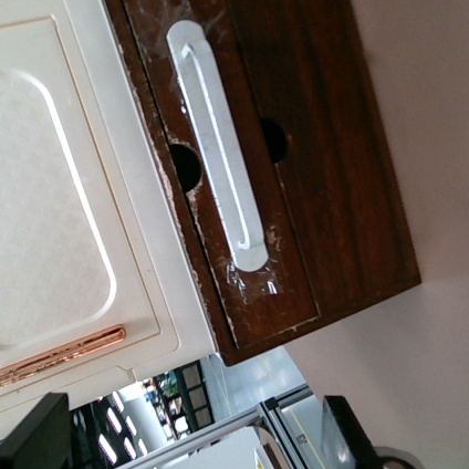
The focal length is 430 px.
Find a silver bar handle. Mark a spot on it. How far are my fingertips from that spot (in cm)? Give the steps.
Where the fingertips would meet: at (192, 378), depth ≈ 16.3 cm
Silver bar handle: at (219, 156), depth ≈ 34.1 cm
Forward = object depth - fingertip depth = 34.1 - 16.3 = 17.8 cm
Right of the fingertips ≈ 0.8 cm
Down from the fingertips ≈ -11.9 cm
Distance = √(forward² + right² + down²) = √(17.8² + 0.8² + (-11.9)²) = 21.4 cm
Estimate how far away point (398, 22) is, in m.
0.33
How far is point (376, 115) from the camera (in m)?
0.39
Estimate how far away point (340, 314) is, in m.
0.40
